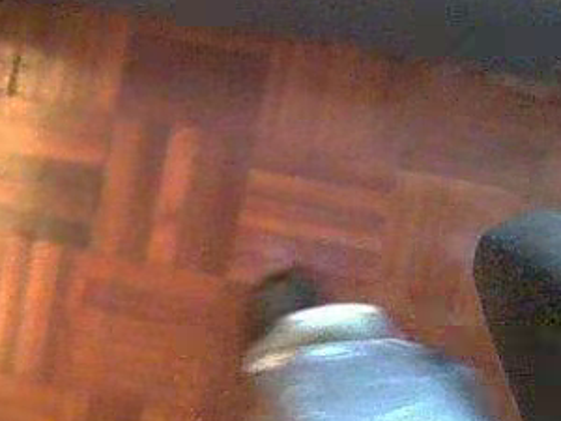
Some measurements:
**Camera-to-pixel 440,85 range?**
I'd say 713 mm.

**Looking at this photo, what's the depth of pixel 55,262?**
Depth: 686 mm.

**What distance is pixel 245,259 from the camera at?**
702 mm or so.

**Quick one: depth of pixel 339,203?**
It's 708 mm away.

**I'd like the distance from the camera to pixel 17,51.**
Somewhere near 679 mm.

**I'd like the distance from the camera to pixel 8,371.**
Pixel 8,371 sits about 684 mm away.

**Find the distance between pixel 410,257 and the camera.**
I'd estimate 716 mm.

